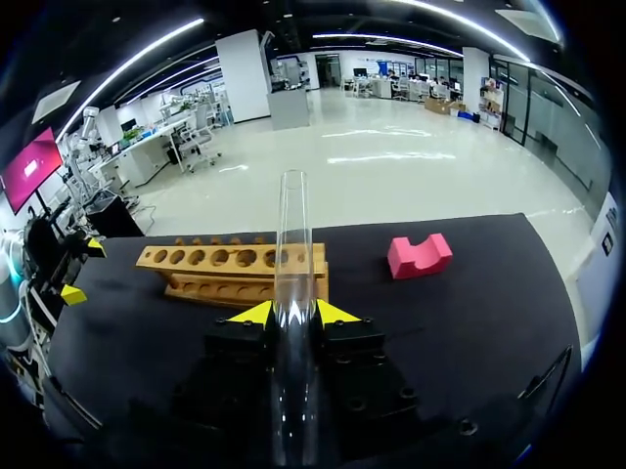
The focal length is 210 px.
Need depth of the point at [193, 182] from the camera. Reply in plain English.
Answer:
The camera is separated from the point at [193, 182] by 238.0 cm.
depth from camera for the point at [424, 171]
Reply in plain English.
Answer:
The point at [424, 171] sits 197.1 cm from the camera.
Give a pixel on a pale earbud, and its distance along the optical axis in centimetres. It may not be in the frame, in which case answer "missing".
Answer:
missing
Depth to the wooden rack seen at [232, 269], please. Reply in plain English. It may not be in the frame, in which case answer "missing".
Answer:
The range from the camera to the wooden rack seen at [232, 269] is 18.5 cm.
